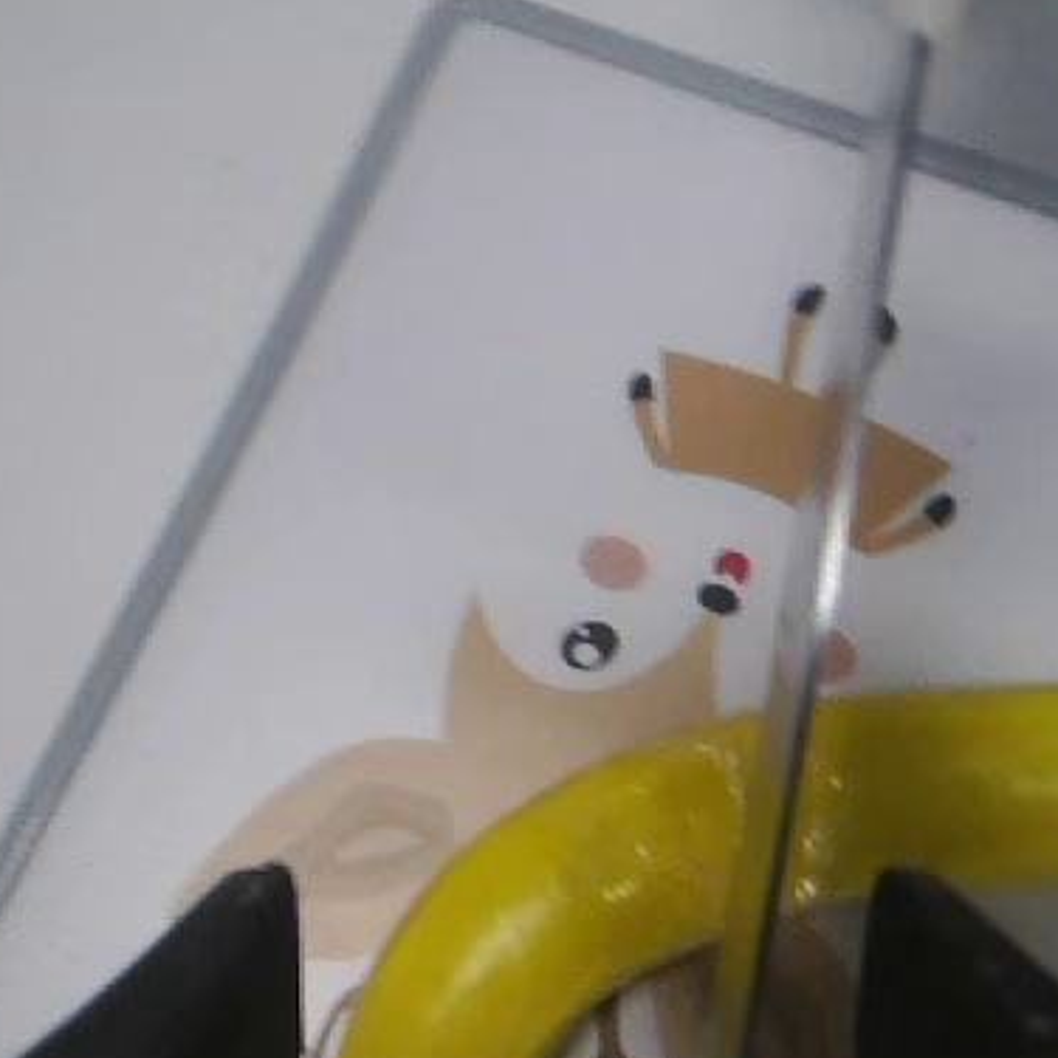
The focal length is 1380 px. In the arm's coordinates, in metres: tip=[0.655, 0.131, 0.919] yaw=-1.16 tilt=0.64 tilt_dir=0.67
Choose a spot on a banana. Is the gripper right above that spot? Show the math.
Banana: pixel (591, 887)
Spot straight below the gripper: (706, 984)
Gap right in the image ≈ -0.016 m
Gap up in the image ≈ 0.015 m
Image right, in the arm's axes = (cos(yaw), sin(yaw)) = (cos(-1.16), sin(-1.16)) = (0.399, -0.917)
Image up, in the arm's axes = (-sin(yaw), cos(yaw)) = (0.917, 0.399)
Move = gap right * image right + gap up * image up = -0.016 * (0.399, -0.917) + 0.015 * (0.917, 0.399) = (0.007, 0.021) m
New position = tip + move = (0.655, 0.131) + (0.007, 0.021) = (0.662, 0.152) m
Distance to move = sqrt(0.007^2 + 0.021^2) = 0.022 m
Lined up (within 0.02 m)? 0.022 >= 0.02, so no
